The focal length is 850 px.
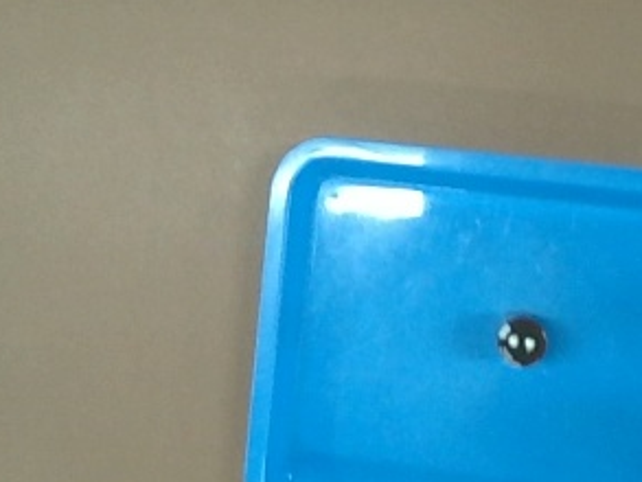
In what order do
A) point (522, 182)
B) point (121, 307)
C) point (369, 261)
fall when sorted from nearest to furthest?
point (522, 182) < point (369, 261) < point (121, 307)

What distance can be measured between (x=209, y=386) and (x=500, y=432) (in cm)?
20.6

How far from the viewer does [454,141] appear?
56.4 cm

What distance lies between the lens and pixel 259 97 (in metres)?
0.590

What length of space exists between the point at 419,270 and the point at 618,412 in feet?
0.541

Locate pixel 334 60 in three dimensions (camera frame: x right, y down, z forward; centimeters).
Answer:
(1.0, -12.1, 57.8)

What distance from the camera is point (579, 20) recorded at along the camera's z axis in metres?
0.545

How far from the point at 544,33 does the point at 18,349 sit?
42.8 cm

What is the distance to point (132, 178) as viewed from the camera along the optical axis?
61.0 cm

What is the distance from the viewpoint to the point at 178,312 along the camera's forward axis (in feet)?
1.989

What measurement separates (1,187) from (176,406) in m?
0.199

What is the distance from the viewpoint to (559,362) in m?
0.554

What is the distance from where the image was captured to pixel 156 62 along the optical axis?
1.980 feet

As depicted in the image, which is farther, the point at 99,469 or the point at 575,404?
the point at 99,469

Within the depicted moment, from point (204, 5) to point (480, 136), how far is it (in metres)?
0.207

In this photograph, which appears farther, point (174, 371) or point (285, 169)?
point (174, 371)

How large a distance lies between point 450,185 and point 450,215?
21mm

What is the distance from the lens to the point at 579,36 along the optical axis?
21.48 inches

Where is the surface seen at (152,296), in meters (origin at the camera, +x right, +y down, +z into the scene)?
(-0.117, 0.040, 0.610)

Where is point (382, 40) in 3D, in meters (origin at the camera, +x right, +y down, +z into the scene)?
(0.042, -0.133, 0.571)

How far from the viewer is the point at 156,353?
2.003 feet

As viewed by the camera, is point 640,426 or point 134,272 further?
point 134,272

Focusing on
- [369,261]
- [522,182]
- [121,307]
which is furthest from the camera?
[121,307]
